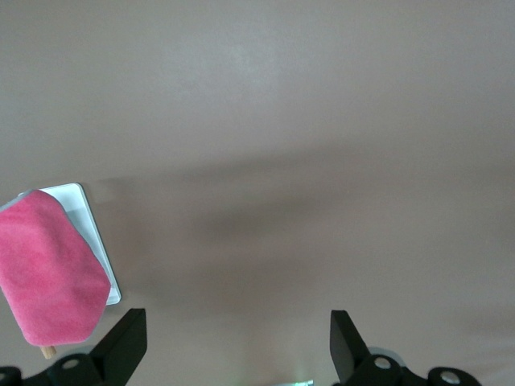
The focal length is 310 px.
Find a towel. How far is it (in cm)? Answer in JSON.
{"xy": [54, 281], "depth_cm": 44.5}
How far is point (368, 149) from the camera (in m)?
0.530
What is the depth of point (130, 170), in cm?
52.4
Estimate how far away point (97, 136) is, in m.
0.506
